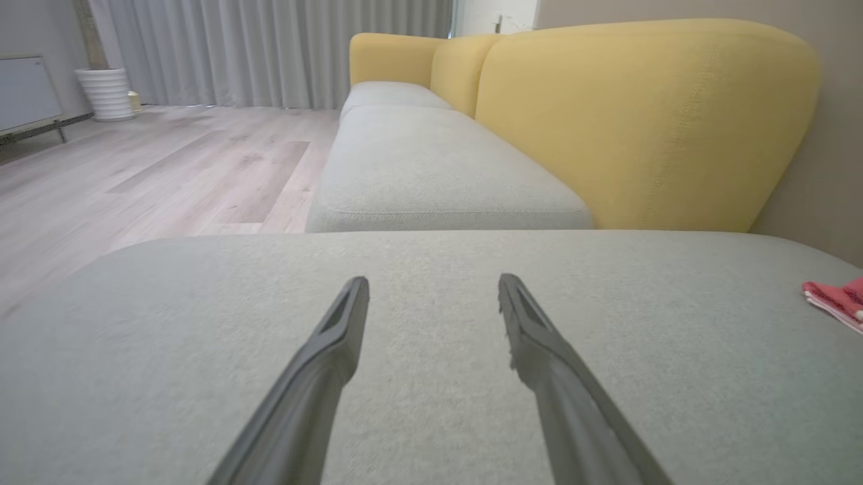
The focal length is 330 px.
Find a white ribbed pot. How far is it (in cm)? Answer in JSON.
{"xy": [103, 81], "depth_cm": 230.8}
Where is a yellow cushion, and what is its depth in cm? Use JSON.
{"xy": [657, 110], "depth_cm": 56.3}
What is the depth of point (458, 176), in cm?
67.3
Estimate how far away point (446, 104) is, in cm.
179.1
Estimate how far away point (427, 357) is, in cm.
24.4
